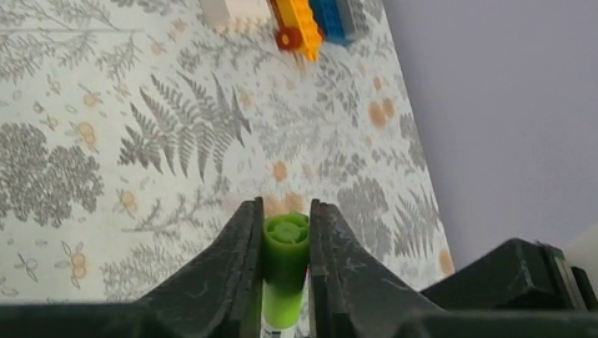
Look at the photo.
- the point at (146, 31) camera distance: 46 cm
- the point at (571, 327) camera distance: 3 cm
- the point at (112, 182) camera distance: 40 cm
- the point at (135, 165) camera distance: 42 cm
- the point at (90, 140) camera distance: 40 cm
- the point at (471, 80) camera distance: 79 cm
